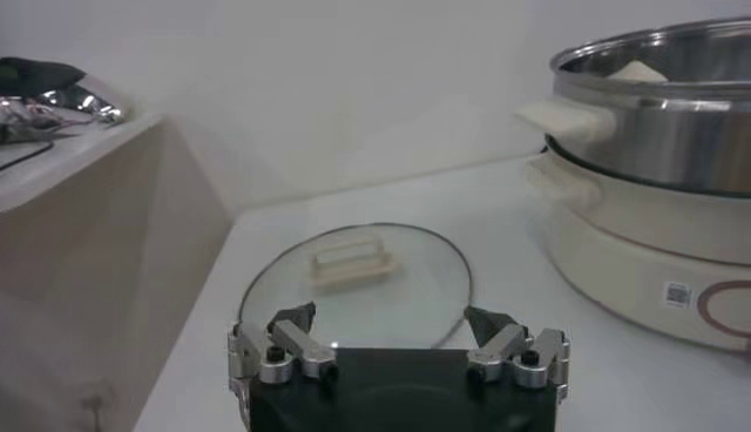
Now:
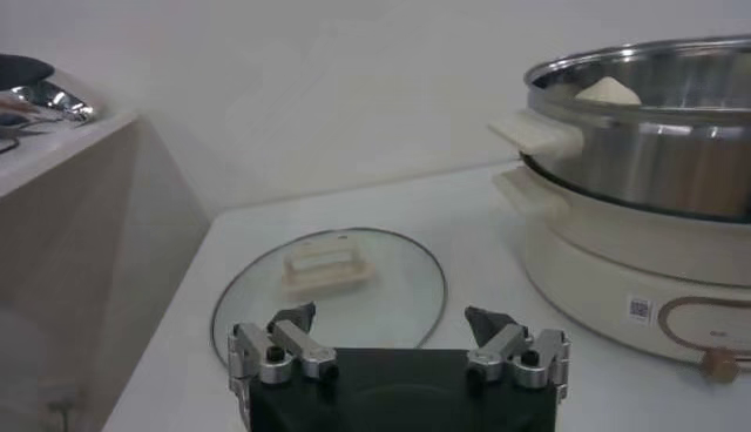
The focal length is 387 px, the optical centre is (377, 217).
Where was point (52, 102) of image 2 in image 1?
[82, 105]
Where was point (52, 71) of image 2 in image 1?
[82, 75]
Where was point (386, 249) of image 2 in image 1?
[409, 243]
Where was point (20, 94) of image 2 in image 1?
[52, 98]
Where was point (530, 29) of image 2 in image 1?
[551, 19]
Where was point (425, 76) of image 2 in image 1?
[444, 70]
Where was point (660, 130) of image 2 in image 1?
[696, 107]
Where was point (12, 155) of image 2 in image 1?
[45, 156]
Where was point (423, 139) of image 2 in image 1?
[442, 133]
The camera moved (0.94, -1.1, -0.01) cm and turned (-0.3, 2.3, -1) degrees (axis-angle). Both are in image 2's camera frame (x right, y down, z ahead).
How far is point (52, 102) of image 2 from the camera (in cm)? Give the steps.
Match in image 1: (82, 105)
Lens distortion: small
With the camera's turn undone = (82, 105) rotated by (0.3, -2.3, 1) degrees = (58, 94)
Shift in y = 94 - 102 = -8 px, too small to triangulate
Depth ≈ 53.7 cm
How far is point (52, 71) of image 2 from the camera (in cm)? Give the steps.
Match in image 1: (82, 75)
Lens distortion: small
With the camera's turn undone = (82, 75) rotated by (0.3, -2.3, 1) degrees = (59, 63)
Shift in y = 63 - 71 = -8 px, too small to triangulate
Depth ≈ 53.7 cm
